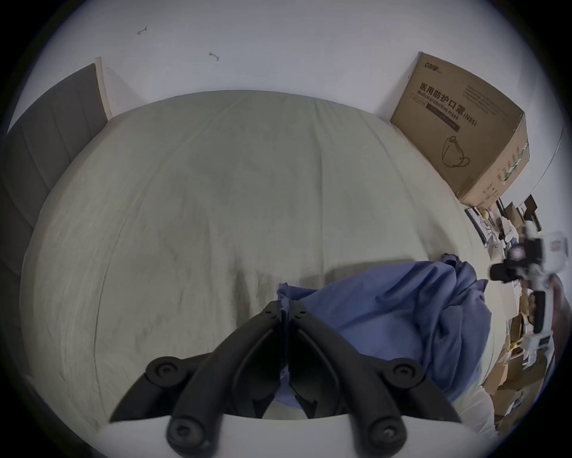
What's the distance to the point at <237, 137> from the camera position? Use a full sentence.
The distance from the camera to the point at <237, 137> comes out to 0.30 m.
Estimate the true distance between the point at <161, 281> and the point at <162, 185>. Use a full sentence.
Going straight from the point at <161, 281> to the point at <162, 185> covers 0.15 m.
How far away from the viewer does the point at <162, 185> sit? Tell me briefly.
The scene depth at the point at <162, 185> is 0.21 m.
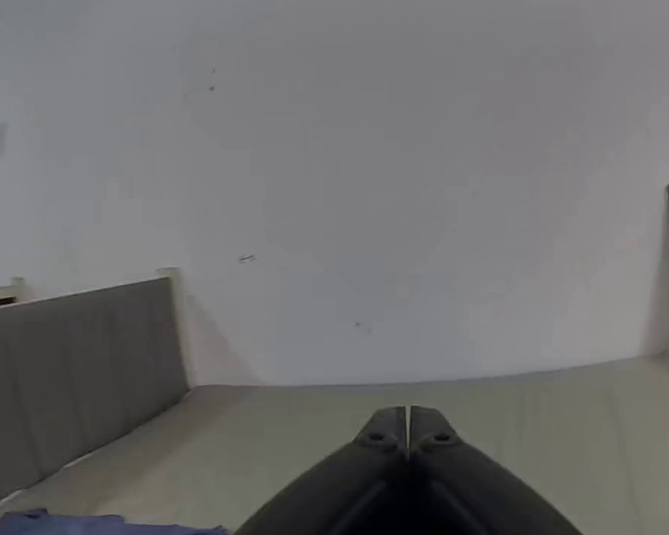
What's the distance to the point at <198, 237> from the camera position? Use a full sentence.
The distance from the camera to the point at <198, 237> comes out to 1.32 m.
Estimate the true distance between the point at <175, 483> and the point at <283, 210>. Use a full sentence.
Going straight from the point at <175, 483> to the point at <283, 210> covers 0.79 m.
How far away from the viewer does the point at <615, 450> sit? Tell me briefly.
The scene depth at the point at <615, 450> is 0.60 m.
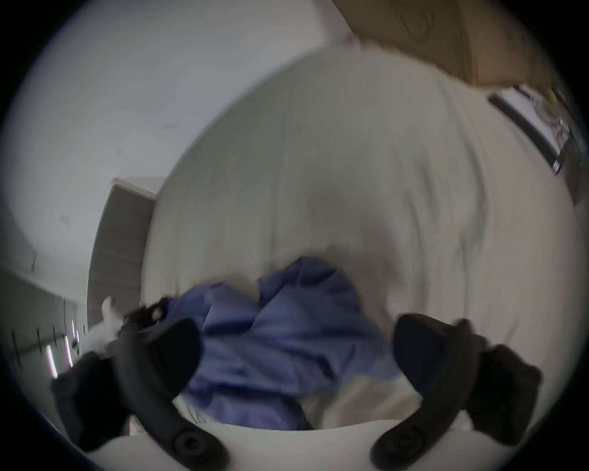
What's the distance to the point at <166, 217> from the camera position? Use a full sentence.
The distance from the camera to the point at <166, 217> comes out to 0.60 m.
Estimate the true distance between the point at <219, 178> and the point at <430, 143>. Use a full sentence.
Going straight from the point at <219, 178> to the point at <430, 143> covers 0.41 m.
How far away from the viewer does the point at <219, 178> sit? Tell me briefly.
The scene depth at the point at <219, 178> is 0.37 m.
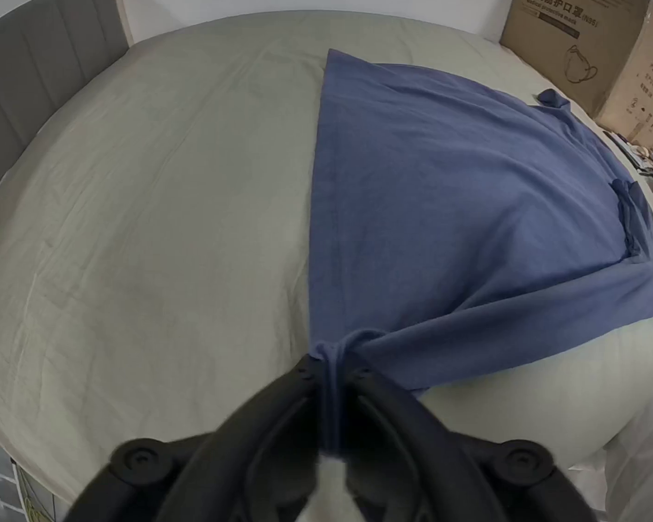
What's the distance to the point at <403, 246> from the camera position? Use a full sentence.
The distance from the camera to the point at <403, 246> comes out to 0.18 m.
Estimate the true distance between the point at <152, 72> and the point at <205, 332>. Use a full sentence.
Going straight from the point at <152, 72> to the point at <205, 332> covers 0.55 m.
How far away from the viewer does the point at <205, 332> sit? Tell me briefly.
The scene depth at the point at <205, 332> is 0.15 m.
